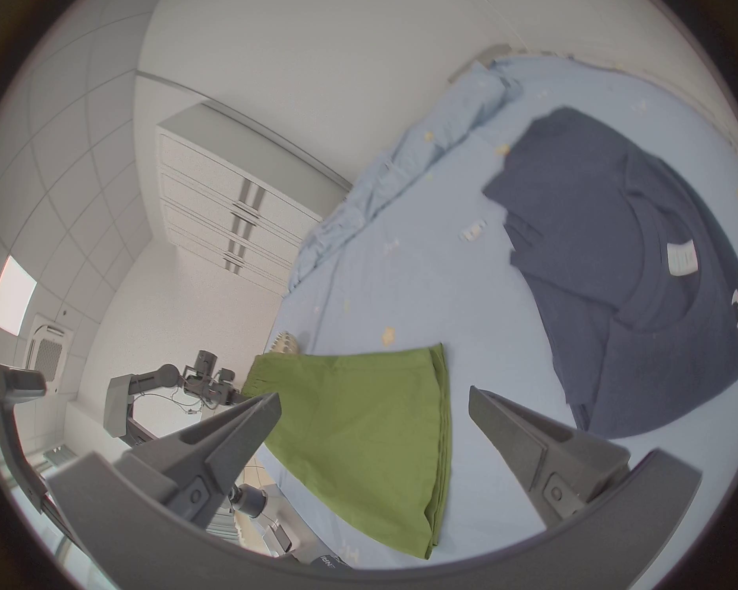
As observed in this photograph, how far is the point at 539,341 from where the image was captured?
0.172 metres

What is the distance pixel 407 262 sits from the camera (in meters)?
0.424

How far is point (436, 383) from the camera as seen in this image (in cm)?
24.3

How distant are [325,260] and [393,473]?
884mm

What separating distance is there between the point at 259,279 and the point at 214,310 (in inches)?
48.13

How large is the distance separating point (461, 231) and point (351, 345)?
329 mm

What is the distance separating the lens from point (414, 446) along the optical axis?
0.727 ft

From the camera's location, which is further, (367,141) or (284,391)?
(367,141)

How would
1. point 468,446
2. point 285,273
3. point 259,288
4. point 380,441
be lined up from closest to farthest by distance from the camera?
point 468,446, point 380,441, point 285,273, point 259,288

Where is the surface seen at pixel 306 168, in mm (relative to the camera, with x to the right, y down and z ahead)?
(-528, -1057, 1504)

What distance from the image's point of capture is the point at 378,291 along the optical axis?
46.8 centimetres

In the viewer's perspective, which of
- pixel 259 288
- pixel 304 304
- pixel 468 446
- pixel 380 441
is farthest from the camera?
pixel 259 288

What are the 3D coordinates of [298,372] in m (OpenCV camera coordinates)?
(-0.168, 0.186, 0.455)

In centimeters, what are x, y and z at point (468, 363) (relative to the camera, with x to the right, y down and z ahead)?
(12.3, 8.4, 22.9)

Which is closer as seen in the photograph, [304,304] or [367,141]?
[304,304]

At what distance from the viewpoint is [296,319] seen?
36.87 inches

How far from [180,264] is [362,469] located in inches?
152.17

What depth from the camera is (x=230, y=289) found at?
8.840 feet

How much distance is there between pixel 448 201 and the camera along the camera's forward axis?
395 millimetres

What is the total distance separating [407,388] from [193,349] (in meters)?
3.765

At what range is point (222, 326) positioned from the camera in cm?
285.4

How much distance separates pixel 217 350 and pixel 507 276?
381.1 cm

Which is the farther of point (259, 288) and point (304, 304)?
point (259, 288)
